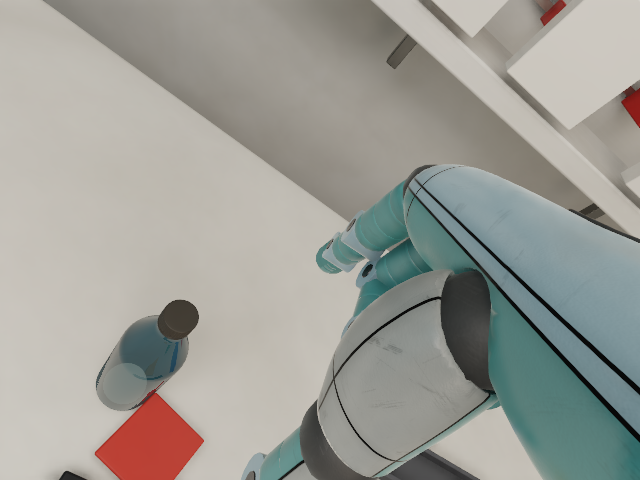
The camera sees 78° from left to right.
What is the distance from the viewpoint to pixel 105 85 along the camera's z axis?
733 mm

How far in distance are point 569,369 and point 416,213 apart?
0.07 m

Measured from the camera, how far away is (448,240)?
0.10m

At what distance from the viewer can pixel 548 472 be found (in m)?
0.06

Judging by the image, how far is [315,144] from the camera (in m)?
1.73

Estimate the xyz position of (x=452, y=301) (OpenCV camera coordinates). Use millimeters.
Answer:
(29, 13, 86)

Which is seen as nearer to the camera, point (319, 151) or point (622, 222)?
point (622, 222)

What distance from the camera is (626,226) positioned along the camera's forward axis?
1017 mm

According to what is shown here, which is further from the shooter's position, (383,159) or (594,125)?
(383,159)

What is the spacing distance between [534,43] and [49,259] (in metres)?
0.92

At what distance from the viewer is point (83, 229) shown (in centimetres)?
57.1

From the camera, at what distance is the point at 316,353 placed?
686 mm

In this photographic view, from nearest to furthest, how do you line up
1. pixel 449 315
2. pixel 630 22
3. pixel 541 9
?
1. pixel 449 315
2. pixel 630 22
3. pixel 541 9

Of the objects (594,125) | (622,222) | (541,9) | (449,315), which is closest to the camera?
(449,315)

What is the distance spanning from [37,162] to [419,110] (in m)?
1.28

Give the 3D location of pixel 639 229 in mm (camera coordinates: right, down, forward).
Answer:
(812, -27, 1013)

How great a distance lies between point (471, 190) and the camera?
0.352 ft

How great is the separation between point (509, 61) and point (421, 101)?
66.6cm

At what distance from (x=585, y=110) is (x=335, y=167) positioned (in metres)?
1.06

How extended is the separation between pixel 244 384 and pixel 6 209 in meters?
0.40

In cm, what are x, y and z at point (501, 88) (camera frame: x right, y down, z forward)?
(39.8, -33.3, 87.5)

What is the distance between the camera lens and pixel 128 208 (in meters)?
0.63
